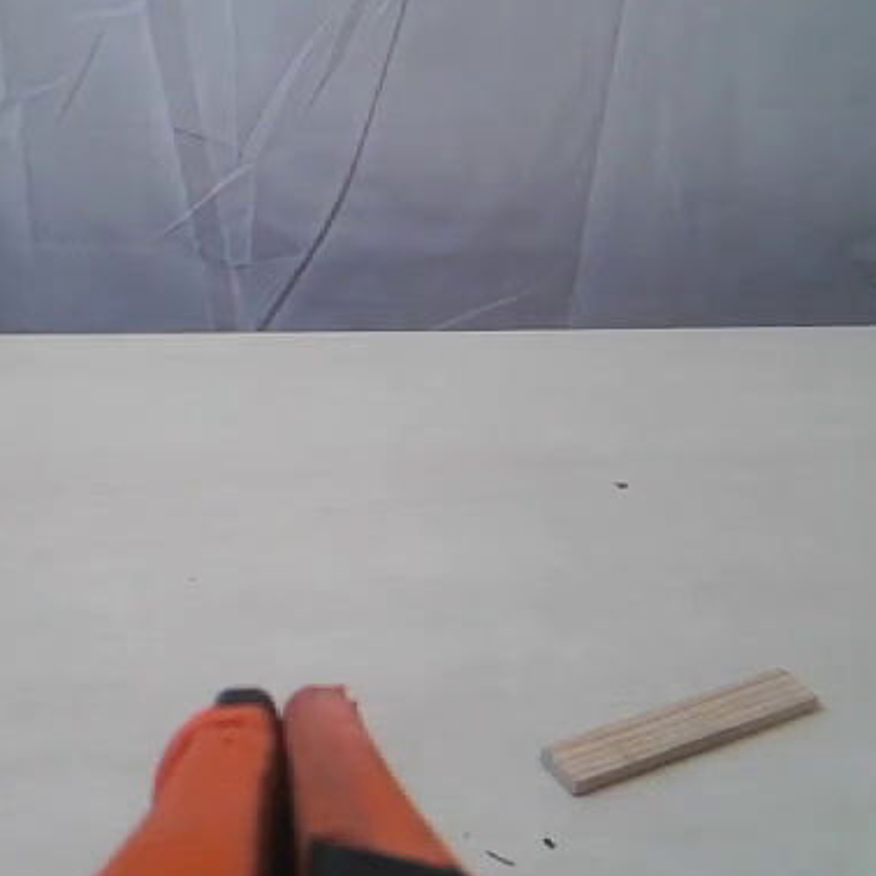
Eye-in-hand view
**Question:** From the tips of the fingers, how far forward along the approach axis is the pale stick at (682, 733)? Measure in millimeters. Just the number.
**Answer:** 239

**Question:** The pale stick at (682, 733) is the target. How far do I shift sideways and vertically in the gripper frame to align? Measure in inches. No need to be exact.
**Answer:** 6 to the right / 6 down

